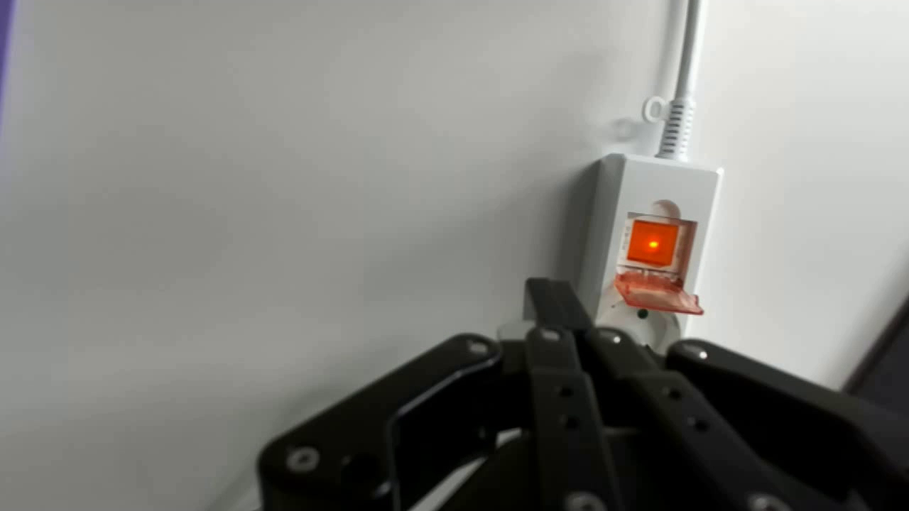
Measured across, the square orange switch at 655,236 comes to 2.2 centimeters.
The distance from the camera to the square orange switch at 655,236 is 25.1 centimeters.
